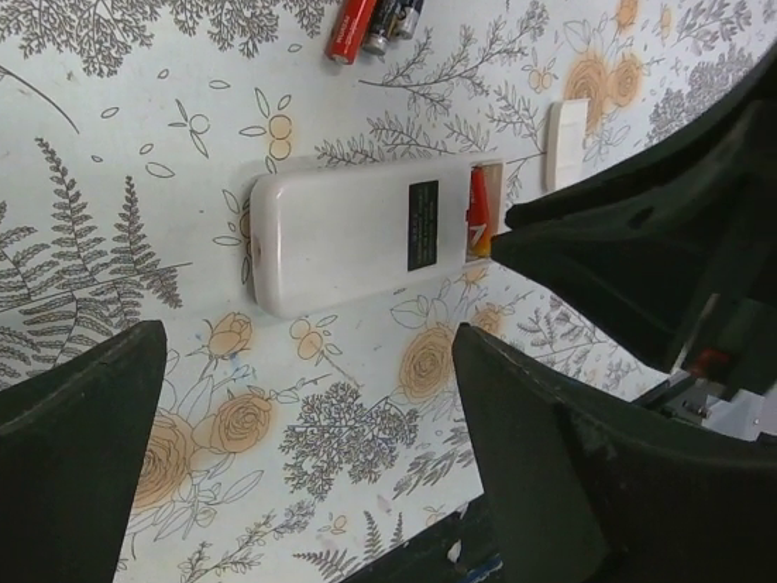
Q1. Which way is the red-orange battery at column 351, row 24 from the gripper, left or right?
A1. Right

Q2. How deep is the red-orange battery at column 351, row 24 relative to the fingertips, in the gripper's pointing direction?
A2. 11.5 centimetres

